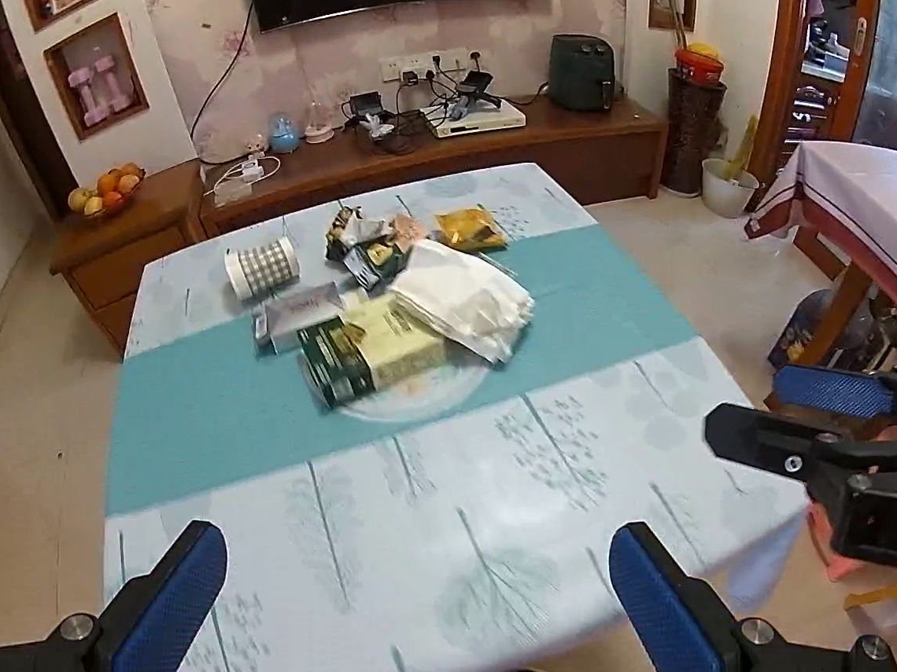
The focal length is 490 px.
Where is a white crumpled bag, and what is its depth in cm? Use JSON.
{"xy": [466, 306], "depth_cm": 44.8}
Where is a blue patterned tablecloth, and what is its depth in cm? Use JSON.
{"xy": [415, 490], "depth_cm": 40.1}
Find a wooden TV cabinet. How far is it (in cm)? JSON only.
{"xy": [493, 145], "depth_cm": 143.6}
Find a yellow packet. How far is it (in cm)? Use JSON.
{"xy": [470, 229], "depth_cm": 57.0}
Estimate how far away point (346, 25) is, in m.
1.313
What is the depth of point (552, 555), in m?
0.353
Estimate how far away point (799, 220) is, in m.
0.764
